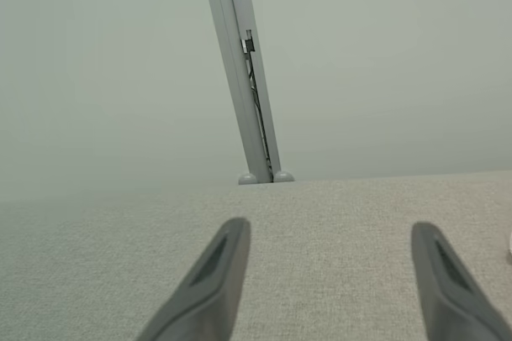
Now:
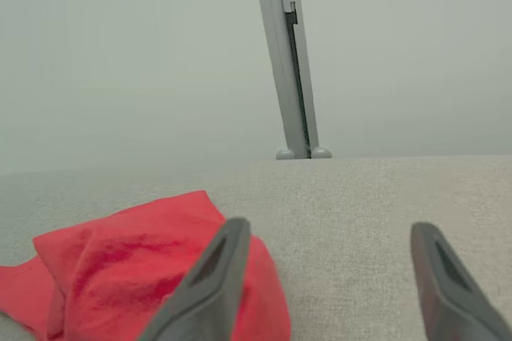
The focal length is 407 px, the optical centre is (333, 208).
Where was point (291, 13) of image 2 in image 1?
[248, 41]
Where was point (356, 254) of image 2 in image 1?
[305, 277]
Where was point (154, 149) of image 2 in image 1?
[113, 178]
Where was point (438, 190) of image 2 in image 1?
[389, 210]
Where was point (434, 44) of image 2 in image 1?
[388, 70]
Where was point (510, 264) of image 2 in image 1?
hidden
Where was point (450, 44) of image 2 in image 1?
[403, 69]
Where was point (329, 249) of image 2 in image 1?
[279, 274]
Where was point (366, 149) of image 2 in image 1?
[328, 172]
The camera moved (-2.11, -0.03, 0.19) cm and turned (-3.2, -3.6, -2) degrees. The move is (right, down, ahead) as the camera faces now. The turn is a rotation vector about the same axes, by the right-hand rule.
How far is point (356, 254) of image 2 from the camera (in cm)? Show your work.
Same point in image 1: (305, 277)
Lens distortion: small
Without the rotation = (305, 277) rotated by (3.2, 3.6, 2) degrees = (329, 253)
Disparity in x = 329 - 356 = -27 px
Pixels from centre = 329 - 333 = -4 px
Depth = (focal length * move right - pixels from centre * move ahead) / disparity = (407 * (-2.11) - (-4) * 0.19) / (-27) = (-858.77 - (-0.76)) / (-27) = -858.01 / (-27) = 31.8 cm
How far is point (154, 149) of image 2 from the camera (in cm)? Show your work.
Same point in image 1: (113, 178)
Lens distortion: small
Without the rotation = (113, 178) rotated by (3.2, 3.6, 2) degrees = (145, 149)
Disparity in x = 145 - 154 = -9 px, too small to triangulate
Depth by eye ~ 83.4 cm
